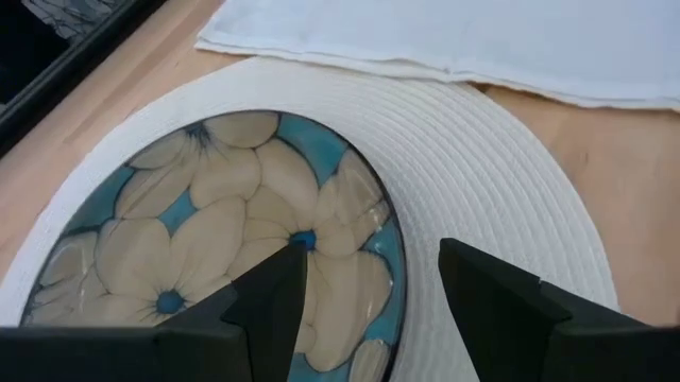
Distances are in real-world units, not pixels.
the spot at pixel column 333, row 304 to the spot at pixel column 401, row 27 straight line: 20 centimetres
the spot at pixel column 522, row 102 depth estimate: 20 centimetres
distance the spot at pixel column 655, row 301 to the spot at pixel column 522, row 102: 12 centimetres
